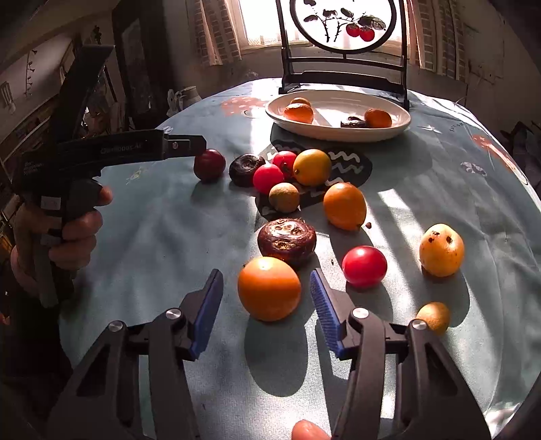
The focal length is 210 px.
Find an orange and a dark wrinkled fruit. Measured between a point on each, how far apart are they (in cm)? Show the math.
Orange: pixel (267, 284), depth ≈ 10.8 cm
Dark wrinkled fruit: pixel (243, 168), depth ≈ 22.3 cm
Difference in the image plane ≈ 9.6 cm
Depth difference = 22.3 - 10.8 = 11.5 cm
Distance = √(difference in the image plane² + depth difference²) = √(9.6² + 11.5²) = 15.0 cm
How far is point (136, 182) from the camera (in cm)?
28.4
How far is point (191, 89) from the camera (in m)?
0.92
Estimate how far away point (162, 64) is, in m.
1.12
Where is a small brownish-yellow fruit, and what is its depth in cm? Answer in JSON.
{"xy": [434, 313], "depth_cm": 8.5}
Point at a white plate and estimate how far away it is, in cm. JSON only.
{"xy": [333, 106], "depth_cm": 37.4}
